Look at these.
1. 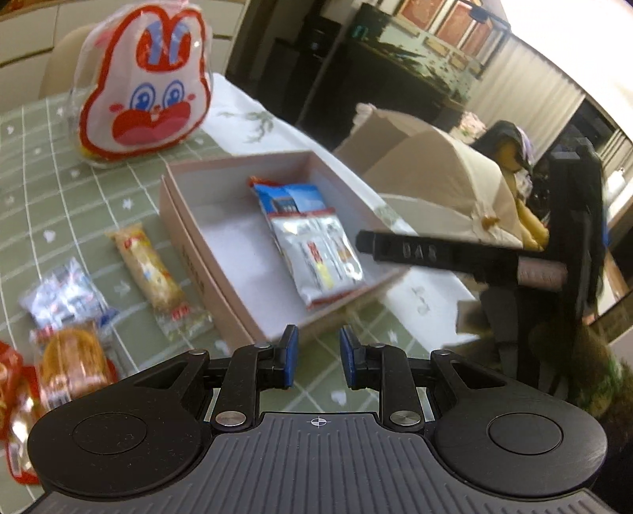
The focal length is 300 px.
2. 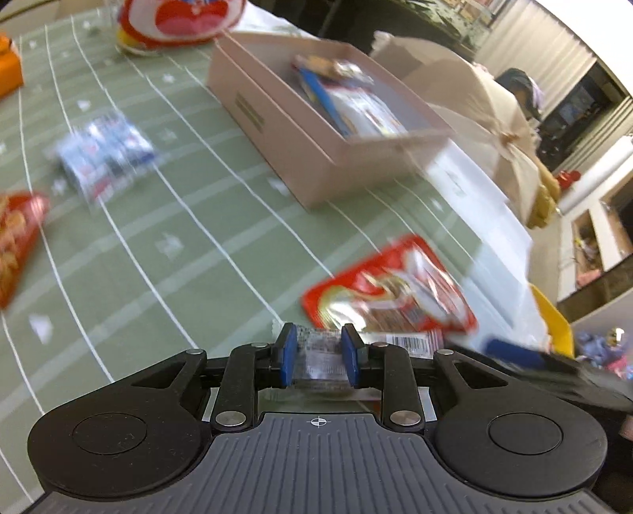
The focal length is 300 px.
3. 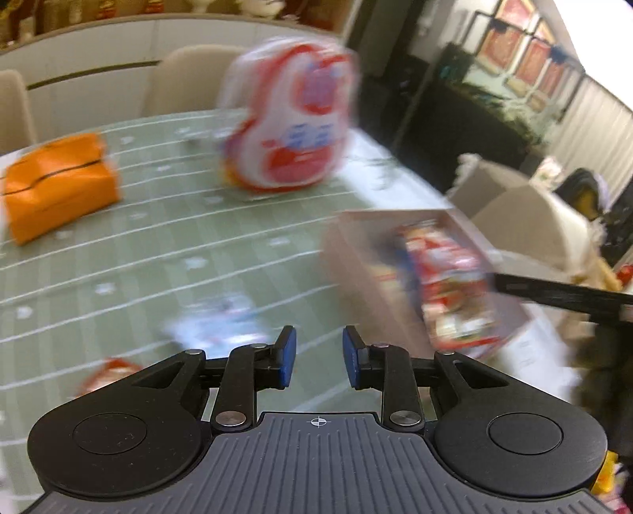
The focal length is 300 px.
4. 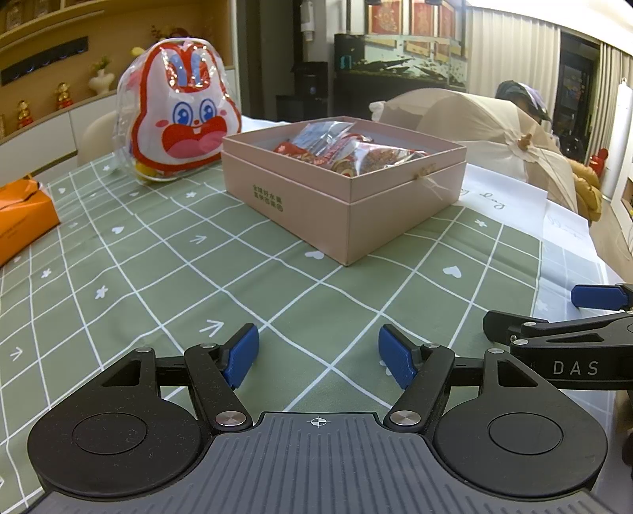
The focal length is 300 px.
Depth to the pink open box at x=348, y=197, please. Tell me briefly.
18.7 centimeters from the camera.
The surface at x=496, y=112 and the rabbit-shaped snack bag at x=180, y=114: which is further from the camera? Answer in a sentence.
The surface at x=496, y=112 is further.
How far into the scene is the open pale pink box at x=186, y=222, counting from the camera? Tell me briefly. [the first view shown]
About 22.9 centimeters.
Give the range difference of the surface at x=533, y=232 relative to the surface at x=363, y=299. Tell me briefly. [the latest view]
Around 7.8 centimeters deeper.
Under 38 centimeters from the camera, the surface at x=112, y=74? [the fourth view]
nope
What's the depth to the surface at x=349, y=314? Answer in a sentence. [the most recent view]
The depth is 17.8 centimeters.
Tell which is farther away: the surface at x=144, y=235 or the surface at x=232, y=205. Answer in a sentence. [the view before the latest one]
The surface at x=232, y=205 is further.
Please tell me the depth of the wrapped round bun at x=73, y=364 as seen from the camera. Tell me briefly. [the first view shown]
Approximately 13.6 centimeters.
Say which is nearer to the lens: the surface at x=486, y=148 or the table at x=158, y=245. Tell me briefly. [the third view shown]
The table at x=158, y=245, I think.
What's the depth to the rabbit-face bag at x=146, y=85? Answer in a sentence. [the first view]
It's roughly 25.3 centimeters from the lens.
